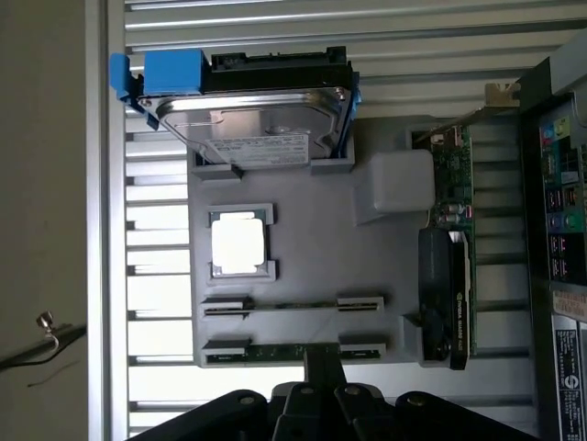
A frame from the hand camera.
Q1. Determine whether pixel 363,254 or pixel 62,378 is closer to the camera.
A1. Pixel 363,254.

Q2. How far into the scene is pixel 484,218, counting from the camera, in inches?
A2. 12 inches.

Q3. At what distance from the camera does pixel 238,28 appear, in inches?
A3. 13 inches.

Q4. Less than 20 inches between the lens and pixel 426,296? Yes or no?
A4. Yes.

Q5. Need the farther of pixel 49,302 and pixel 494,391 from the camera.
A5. Pixel 49,302.

